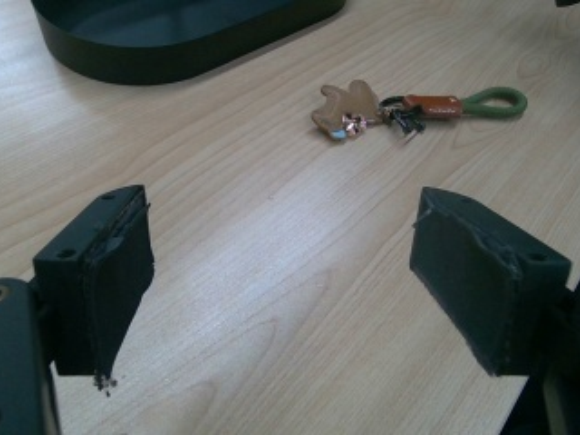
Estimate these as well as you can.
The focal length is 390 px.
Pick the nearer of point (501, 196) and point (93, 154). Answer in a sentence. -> Between point (501, 196) and point (93, 154), the one that comes first in depth is point (93, 154).
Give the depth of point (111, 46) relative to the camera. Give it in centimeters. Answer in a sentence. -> Point (111, 46) sits 24.0cm from the camera.
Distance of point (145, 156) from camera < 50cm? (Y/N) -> Y.
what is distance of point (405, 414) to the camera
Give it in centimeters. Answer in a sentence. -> The distance from the camera to point (405, 414) is 17.0cm.
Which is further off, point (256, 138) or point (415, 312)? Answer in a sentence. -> Comparing point (415, 312) and point (256, 138), the more distant object is point (256, 138).
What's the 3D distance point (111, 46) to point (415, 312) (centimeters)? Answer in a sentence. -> Measured point to point, point (111, 46) and point (415, 312) are 23.9cm apart.
